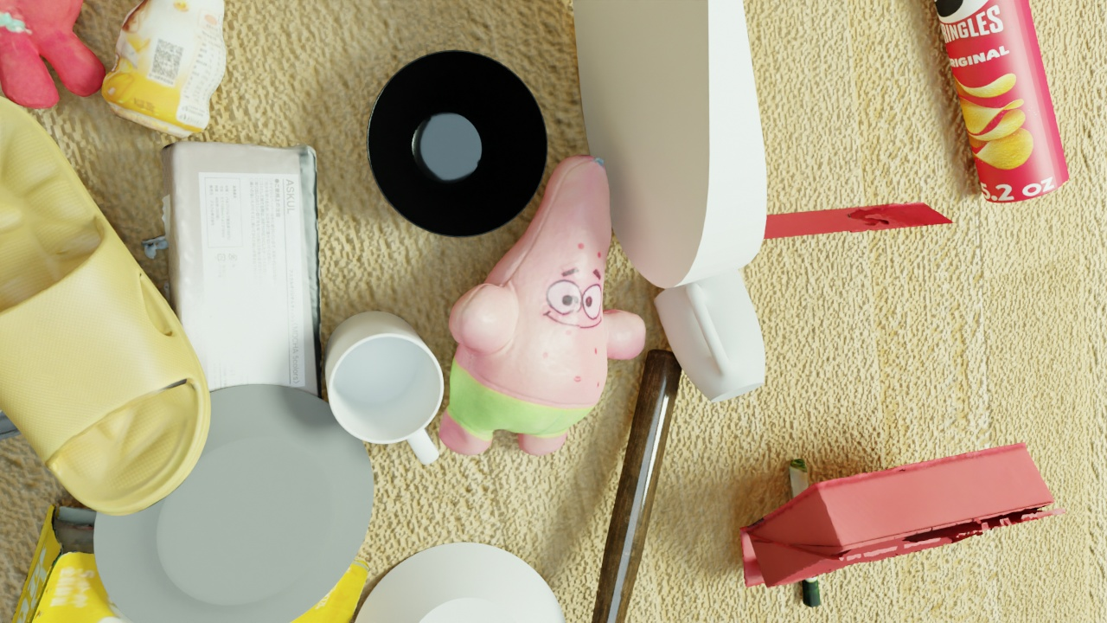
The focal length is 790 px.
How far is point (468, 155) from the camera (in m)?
0.54
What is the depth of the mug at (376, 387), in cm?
55.9
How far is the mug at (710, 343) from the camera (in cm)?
60.3
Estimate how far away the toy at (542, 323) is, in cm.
57.6
